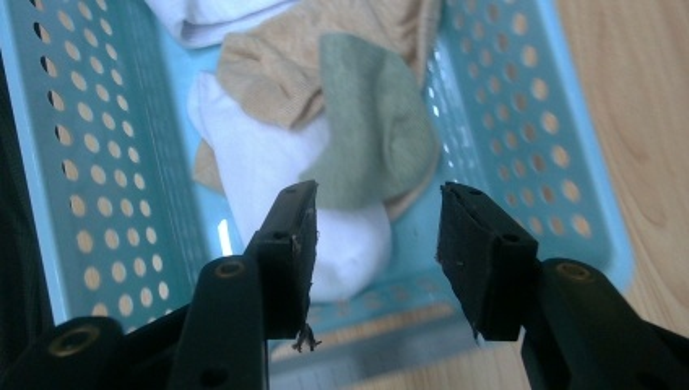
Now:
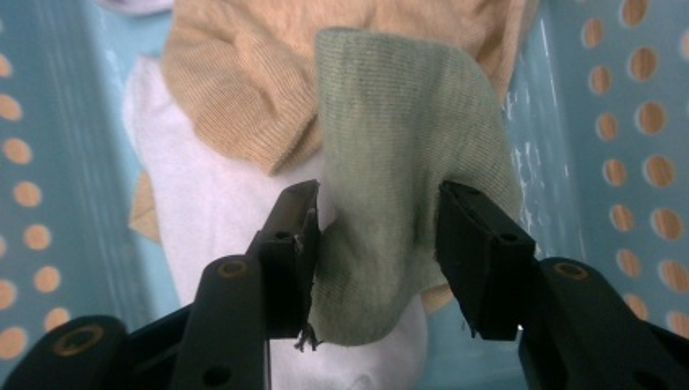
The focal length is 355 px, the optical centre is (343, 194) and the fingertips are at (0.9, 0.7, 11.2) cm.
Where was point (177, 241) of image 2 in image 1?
[231, 175]
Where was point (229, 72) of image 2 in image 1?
[259, 76]
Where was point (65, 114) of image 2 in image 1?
[148, 111]
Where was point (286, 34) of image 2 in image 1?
[291, 55]
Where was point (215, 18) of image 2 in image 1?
[249, 46]
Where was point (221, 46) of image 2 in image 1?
[252, 62]
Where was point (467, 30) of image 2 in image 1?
[398, 48]
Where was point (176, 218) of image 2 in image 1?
[229, 161]
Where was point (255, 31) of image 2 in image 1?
[273, 53]
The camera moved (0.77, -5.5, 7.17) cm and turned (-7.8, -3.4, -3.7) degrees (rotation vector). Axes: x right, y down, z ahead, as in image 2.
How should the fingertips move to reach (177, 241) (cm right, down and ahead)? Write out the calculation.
Match in image 1: (231, 175)
Lens distortion: small
Without the rotation = (231, 175) rotated by (7.8, 3.4, 3.7) degrees = (255, 120)
Parallax in y = 120 − 241 = -121 px
Pixels from centre = 120 − 194 = -74 px
Depth = (focal length × move down − pixels from centre × move ahead) / parallax = (355 × (-5.5) − (-74) × 7.17) / (-121) = (-1952.5 − (-530.58)) / (-121) = -1421.92 / (-121) = 11.8 cm
Right of the camera = (x − centre x) × depth / focal length = (177 − 343) × 11.8 / 355 = -5.5 cm
Down from the camera = (y − centre y) × depth / focal length = (241 − 194) × 11.8 / 355 = 1.6 cm
Offset = (right, down, depth) − fingertips = (-5.5, 1.6, 11.8) − (0.9, 0.7, 11.2) = (-6.4, 0.9, 0.6) cm
Would closing now pinch that exact spot? no
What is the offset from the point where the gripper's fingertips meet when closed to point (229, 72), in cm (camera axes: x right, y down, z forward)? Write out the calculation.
Match in image 1: (259, 76)
Lens distortion: small
Without the rotation = (259, 76) rotated by (7.8, 3.4, 3.7) degrees = (286, 16)
Parallax in x = 286 − 229 = 57 px
Pixels from centre = 286 − 343 = -57 px
Depth = (focal length × move right − pixels from centre × move ahead) / parallax = (355 × 0.77 − (-57) × 7.17) / 57 = (273.35 − (-408.69)) / 57 = 682.04 / 57 = 12.0 cm
Right of the camera = (x − centre x) × depth / focal length = (229 − 343) × 12.0 / 355 = -3.9 cm
Down from the camera = (y − centre y) × depth / focal length = (72 − 194) × 12.0 / 355 = -4.1 cm
Offset = (right, down, depth) − fingertips = (-3.9, -4.1, 12.0) − (0.9, 0.7, 11.2) = (-4.8, -4.8, 0.8) cm
Would closing now pinch that exact spot? no
